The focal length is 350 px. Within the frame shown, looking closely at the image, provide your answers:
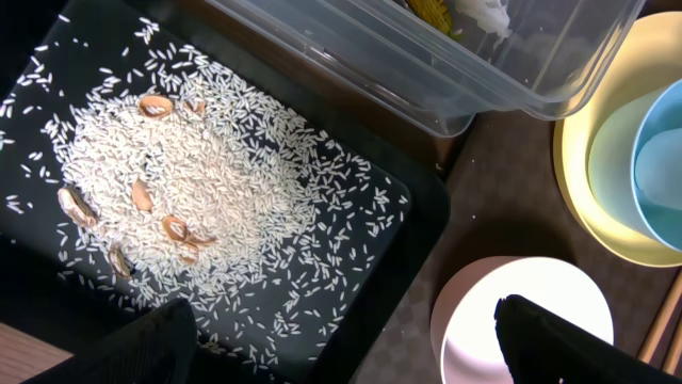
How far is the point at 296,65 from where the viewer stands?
0.740 ft

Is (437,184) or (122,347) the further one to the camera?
(437,184)

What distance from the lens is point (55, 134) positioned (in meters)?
0.208

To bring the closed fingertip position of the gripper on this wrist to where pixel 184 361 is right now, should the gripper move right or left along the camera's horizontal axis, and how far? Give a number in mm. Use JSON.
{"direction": "left", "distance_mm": 41}

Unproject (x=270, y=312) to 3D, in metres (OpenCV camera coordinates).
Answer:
(-0.050, 0.081, 0.236)

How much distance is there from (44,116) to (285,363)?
0.219m

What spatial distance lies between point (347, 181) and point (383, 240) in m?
0.048

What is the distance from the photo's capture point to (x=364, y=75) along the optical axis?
226mm

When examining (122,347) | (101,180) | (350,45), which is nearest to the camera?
(122,347)

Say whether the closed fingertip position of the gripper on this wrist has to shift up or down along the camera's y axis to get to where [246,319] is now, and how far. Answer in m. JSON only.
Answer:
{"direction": "down", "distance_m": 0.052}

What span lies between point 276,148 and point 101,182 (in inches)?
4.32

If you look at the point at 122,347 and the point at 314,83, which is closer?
the point at 122,347

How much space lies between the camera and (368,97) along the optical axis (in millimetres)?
234

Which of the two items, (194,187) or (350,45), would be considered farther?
(194,187)

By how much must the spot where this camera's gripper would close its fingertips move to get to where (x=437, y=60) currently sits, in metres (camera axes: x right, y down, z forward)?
(0.041, -0.091, 0.053)

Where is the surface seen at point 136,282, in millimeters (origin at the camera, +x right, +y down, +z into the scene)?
(-134, 57, 222)

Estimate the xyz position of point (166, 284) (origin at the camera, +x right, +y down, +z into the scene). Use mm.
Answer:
(-116, 59, 225)

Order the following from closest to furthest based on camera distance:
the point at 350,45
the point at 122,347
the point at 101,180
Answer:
1. the point at 122,347
2. the point at 350,45
3. the point at 101,180

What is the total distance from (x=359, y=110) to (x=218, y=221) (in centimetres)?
11.9

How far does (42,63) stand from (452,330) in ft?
1.051

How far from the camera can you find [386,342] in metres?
0.251

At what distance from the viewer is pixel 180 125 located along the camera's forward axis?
21.8 cm

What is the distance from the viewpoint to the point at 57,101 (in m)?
0.207

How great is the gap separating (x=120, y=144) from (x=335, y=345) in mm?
192

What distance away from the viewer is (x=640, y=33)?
0.252m

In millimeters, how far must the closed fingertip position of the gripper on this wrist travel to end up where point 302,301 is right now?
152

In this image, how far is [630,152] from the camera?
8.61 inches
